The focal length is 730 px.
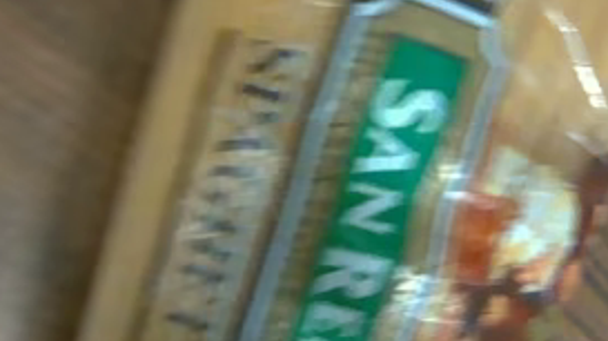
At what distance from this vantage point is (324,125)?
100 mm

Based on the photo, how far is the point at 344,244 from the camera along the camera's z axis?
0.105 meters

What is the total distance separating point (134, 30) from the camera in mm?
117

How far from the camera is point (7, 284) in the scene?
11.6 cm

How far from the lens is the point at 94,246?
122 millimetres

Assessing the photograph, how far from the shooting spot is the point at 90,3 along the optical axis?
0.370ft

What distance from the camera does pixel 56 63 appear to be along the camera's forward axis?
0.112 meters

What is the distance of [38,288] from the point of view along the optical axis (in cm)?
11.9

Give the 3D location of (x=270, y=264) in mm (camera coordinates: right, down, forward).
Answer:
(-5, 13, 103)

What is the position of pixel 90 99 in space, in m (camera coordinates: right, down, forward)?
(-0.035, -0.012, 0.116)

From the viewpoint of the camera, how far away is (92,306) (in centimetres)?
11.5

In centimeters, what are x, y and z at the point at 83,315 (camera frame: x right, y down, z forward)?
(-3.9, 2.6, 12.4)
